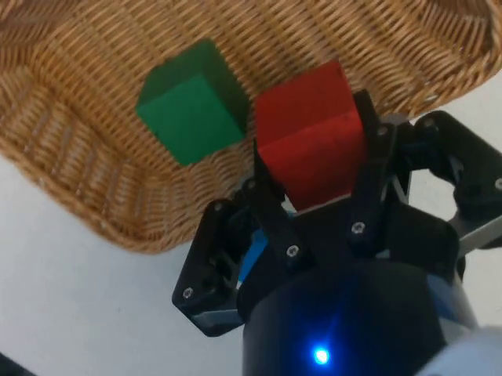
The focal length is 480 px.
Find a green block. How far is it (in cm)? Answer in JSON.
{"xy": [192, 102], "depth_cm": 28.0}
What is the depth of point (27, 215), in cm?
42.7
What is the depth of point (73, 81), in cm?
33.4
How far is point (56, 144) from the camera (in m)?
0.332
